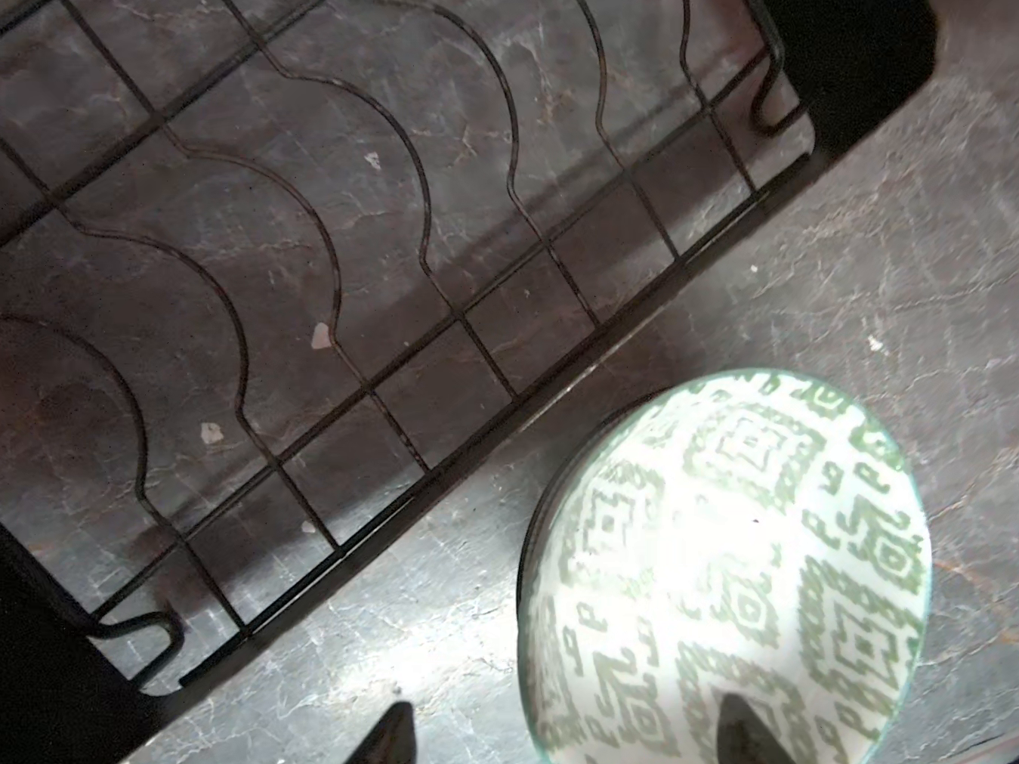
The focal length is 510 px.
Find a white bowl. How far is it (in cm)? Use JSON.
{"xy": [726, 553], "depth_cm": 17.6}
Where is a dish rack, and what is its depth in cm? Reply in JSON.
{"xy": [16, 660], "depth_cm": 12.9}
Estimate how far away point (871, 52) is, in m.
0.15
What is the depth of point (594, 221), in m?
0.19
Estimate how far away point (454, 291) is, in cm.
18.3
